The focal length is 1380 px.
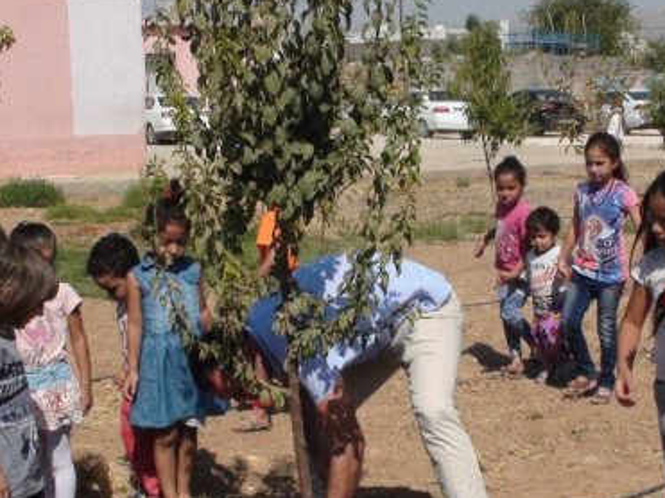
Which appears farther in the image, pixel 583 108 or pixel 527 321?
pixel 583 108

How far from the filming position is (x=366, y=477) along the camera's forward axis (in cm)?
632

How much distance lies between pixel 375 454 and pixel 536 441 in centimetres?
85

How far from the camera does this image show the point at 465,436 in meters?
4.83

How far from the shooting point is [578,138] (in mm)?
21308

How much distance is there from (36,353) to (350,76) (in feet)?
5.96

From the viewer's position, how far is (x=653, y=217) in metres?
4.41

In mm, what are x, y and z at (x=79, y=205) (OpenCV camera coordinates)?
(-3512, -609, 19274)

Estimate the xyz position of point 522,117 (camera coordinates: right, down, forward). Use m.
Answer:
(2.83, -1.96, 20.47)

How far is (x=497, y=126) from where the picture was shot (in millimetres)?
19790

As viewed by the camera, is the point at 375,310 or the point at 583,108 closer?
the point at 375,310

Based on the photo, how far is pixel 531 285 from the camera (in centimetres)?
810

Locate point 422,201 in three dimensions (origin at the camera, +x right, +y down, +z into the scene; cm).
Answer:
(134, -71, 2057)

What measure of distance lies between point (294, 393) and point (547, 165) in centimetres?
2293

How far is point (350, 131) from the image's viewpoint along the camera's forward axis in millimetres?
4341

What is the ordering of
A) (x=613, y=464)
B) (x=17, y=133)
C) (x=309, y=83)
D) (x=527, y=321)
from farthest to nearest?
(x=17, y=133) → (x=527, y=321) → (x=613, y=464) → (x=309, y=83)

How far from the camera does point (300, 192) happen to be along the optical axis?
4303 mm

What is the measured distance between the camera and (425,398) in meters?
4.72

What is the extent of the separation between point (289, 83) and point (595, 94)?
18296mm

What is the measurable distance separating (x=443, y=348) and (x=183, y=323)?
0.90 m

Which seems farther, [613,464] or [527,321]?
[527,321]

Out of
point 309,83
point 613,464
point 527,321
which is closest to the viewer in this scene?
point 309,83

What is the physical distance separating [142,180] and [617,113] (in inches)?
780
